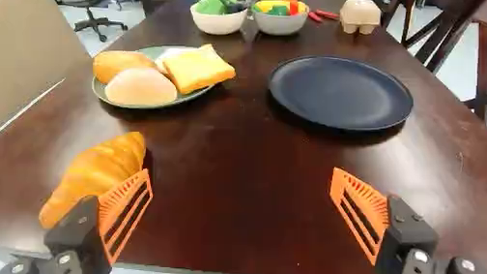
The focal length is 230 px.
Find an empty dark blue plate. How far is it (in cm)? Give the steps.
Position in the image: (341, 92)
Edges: (272, 72), (407, 117)
Apparent span = √((407 - 272)² + (117 - 72)²) = 142 px
Physical span ≈ 25.1 cm
Distance = focal length · physical span / apparent span = 230 · 25.1 / 142 = 40.7 cm
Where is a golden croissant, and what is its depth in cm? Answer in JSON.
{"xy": [94, 175], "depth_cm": 25.2}
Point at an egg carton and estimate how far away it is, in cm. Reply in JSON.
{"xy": [359, 15], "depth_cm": 66.2}
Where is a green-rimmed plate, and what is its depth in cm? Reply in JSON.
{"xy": [155, 105], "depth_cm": 39.0}
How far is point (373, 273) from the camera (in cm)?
21.6
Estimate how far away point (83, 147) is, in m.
0.34
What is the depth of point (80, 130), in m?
0.37
